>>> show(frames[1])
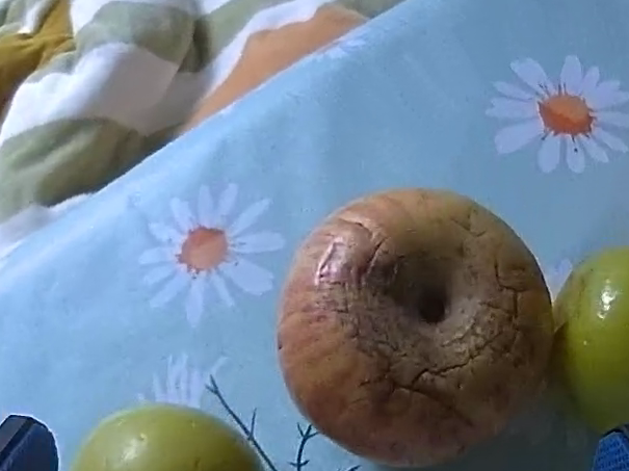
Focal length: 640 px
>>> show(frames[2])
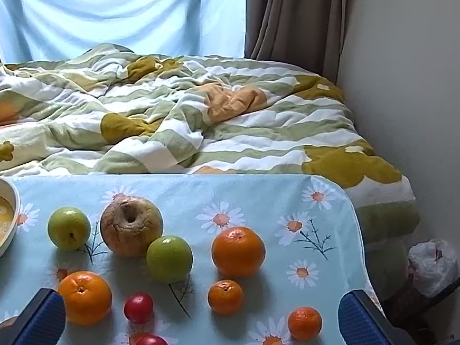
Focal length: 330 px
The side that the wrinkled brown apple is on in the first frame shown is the right.
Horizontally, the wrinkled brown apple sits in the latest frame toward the left.
